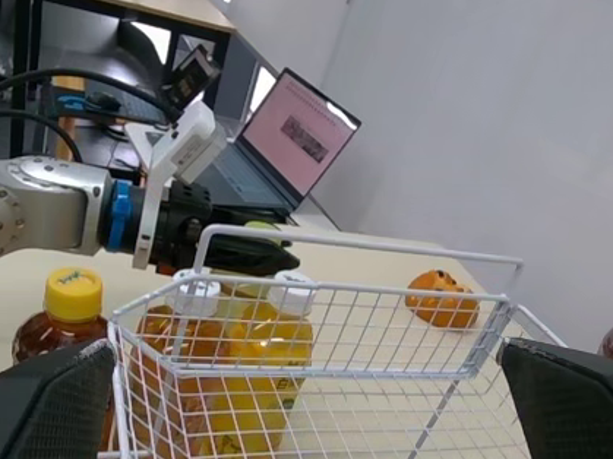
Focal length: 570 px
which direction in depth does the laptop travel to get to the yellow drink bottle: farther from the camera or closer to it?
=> closer
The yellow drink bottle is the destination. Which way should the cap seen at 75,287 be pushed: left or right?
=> right
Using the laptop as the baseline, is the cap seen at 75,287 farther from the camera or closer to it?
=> closer
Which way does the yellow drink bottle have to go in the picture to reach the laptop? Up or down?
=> up
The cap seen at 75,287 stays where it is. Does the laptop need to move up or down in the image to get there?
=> down
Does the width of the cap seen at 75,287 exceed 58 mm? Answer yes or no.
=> no
